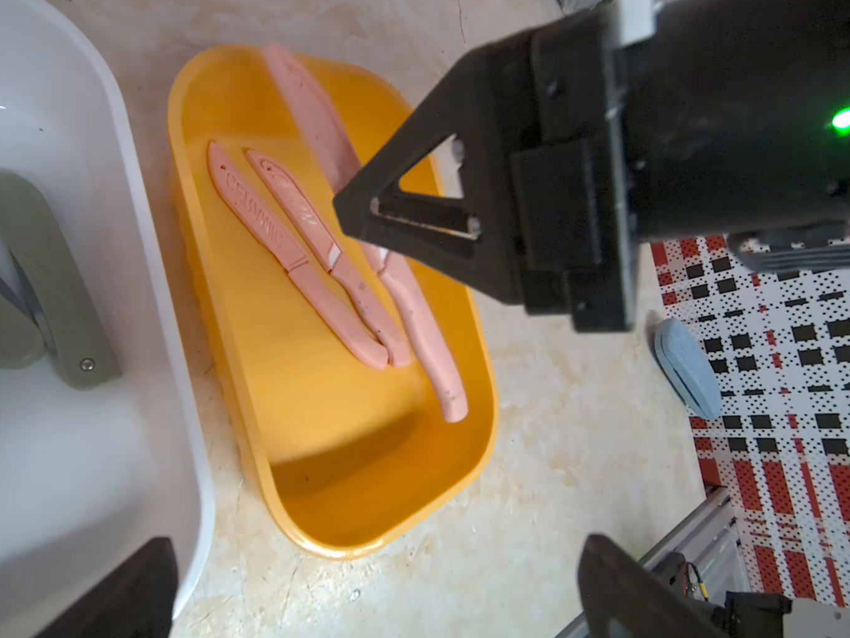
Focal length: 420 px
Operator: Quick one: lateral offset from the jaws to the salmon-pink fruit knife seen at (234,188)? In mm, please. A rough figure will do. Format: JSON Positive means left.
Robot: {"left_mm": 86}
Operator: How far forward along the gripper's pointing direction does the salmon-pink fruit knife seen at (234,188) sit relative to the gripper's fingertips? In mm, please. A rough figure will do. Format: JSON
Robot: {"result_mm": 202}
